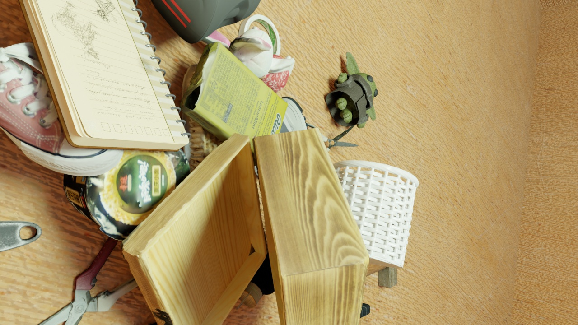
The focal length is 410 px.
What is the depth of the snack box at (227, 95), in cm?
63.8
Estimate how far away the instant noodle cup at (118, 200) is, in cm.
52.6
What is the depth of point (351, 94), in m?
0.92
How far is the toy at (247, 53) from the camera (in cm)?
69.0
